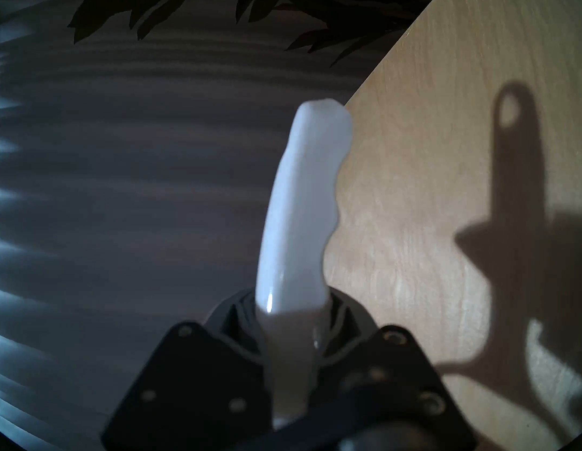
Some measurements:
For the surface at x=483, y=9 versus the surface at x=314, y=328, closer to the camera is the surface at x=314, y=328.
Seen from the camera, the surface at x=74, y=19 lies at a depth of 59.4 cm.
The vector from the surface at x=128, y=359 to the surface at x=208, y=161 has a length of 83.9 cm.
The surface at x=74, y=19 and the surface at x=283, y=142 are 80.6 cm apart.
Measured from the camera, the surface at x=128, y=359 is 95.8 cm away.
